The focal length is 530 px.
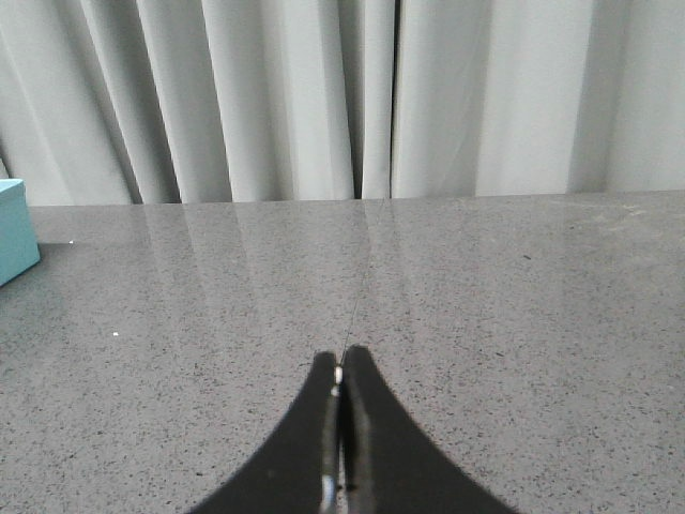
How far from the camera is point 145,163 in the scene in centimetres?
80.9

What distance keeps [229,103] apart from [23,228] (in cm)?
30.3

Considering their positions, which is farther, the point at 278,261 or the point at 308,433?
the point at 278,261

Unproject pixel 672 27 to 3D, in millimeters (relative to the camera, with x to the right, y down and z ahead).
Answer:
(386, -252, 614)

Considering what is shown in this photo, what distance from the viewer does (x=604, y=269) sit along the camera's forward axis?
20.44 inches

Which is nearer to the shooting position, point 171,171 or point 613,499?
point 613,499

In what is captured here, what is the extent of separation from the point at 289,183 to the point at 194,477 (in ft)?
1.709

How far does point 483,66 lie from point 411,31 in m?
0.106

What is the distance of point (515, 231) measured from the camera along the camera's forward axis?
0.616 m

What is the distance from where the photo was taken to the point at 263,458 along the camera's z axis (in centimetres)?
7.3

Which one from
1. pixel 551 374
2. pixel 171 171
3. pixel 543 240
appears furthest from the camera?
pixel 171 171

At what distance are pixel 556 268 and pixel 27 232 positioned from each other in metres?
0.593

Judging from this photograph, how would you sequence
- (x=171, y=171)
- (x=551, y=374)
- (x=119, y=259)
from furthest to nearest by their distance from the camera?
(x=171, y=171), (x=119, y=259), (x=551, y=374)

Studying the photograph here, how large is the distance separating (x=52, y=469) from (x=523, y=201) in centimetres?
59.0

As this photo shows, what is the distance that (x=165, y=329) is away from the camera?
49.3cm

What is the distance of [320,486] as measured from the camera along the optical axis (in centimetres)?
6.6

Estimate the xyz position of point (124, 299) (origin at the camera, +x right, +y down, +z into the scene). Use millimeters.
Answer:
(-224, 57, 553)

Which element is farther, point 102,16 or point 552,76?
point 102,16

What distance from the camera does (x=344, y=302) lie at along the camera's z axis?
50.6 cm

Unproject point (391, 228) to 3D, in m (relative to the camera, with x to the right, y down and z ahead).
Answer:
(0.065, -0.020, 0.659)

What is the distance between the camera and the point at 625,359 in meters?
0.397

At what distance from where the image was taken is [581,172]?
704mm

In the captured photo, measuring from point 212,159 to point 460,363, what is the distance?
549mm
